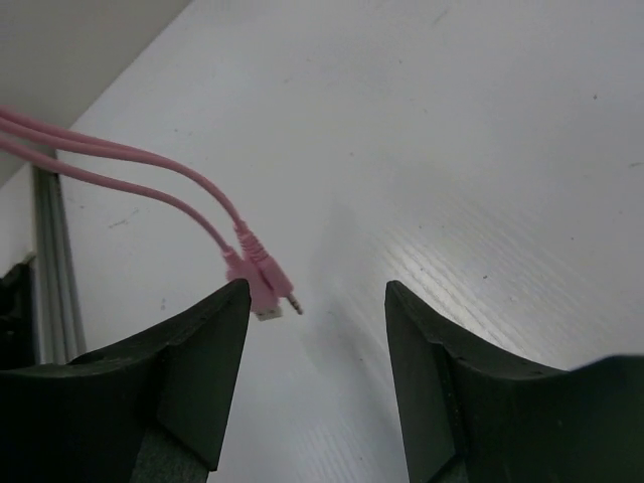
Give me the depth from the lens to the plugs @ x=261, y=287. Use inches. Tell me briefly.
7.3 inches, roughly.
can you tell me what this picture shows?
a black gripper's two open fingers over a pale, speckled surface, with pink cables ending in connectors hanging in from the left.
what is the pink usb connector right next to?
a pink audio-style plug
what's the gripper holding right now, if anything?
nothing, its fingers are open
